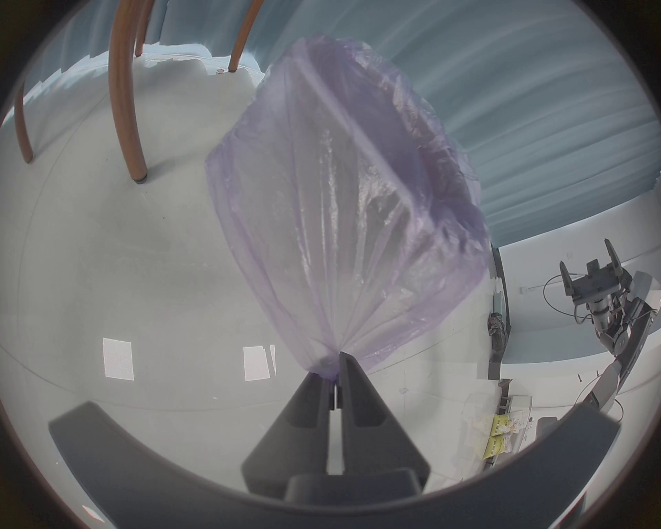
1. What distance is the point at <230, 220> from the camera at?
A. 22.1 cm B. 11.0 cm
A.
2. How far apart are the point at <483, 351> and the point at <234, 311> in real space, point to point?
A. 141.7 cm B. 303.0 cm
A.
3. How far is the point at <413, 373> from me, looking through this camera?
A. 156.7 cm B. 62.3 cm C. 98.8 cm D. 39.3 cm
D.
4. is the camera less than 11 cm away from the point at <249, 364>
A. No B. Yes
A.
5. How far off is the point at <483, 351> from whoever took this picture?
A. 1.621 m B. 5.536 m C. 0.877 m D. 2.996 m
C.
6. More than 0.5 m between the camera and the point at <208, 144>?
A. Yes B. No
B.
